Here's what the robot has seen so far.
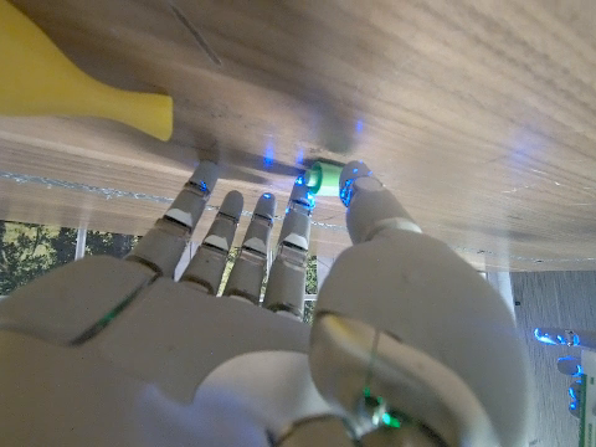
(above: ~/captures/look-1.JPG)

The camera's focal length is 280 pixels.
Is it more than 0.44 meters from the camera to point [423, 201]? nope
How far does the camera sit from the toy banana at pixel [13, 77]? 0.08 meters
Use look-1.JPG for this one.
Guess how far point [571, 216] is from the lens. 0.26 meters
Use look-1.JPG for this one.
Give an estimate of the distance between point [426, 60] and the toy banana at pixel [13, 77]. 0.12 meters
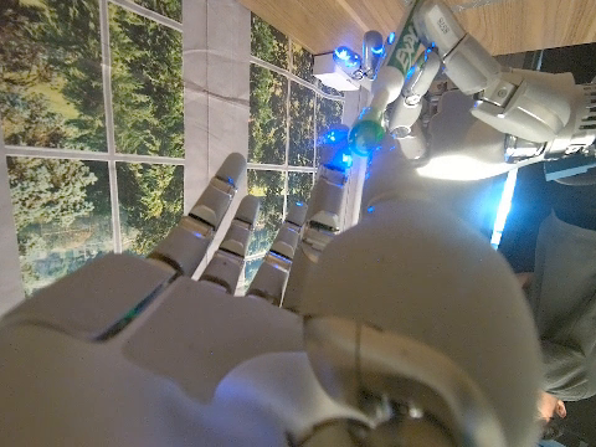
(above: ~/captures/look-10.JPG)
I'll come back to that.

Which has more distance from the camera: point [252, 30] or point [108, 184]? point [252, 30]
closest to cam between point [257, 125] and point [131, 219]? point [131, 219]
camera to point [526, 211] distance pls 1.59 meters
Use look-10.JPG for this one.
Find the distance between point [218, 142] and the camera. 0.55 meters
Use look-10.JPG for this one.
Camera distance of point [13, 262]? 0.34 meters
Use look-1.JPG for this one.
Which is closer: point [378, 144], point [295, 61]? point [295, 61]
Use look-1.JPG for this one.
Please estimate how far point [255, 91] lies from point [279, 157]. 0.06 meters
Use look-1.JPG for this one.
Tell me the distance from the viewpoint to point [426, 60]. 0.09 meters
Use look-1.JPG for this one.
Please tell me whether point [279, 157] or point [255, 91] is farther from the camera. point [279, 157]
